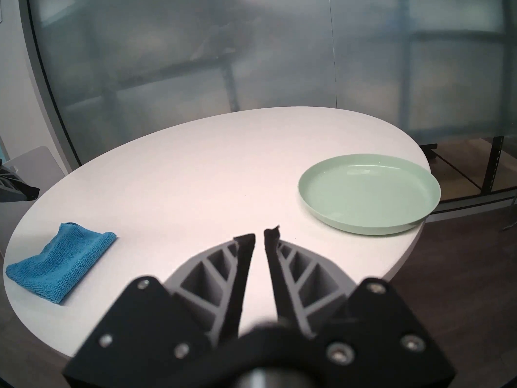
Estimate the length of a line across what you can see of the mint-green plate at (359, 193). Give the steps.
Actual size ≈ 17.7 cm
Opposite edges: (300, 194), (440, 194)
Size in pixels = 440 - 300 = 140 px
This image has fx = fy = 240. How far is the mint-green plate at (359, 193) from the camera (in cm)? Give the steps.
Depth = focal length · actual size / size in pixels = 240 · 17.7 / 140 = 30.3 cm
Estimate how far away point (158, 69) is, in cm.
98.8
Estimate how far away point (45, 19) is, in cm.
86.2
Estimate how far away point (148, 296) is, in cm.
6.9
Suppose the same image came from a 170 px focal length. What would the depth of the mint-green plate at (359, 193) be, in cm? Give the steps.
Depth = focal length · actual size / size in pixels = 170 · 17.7 / 140 = 21.5 cm
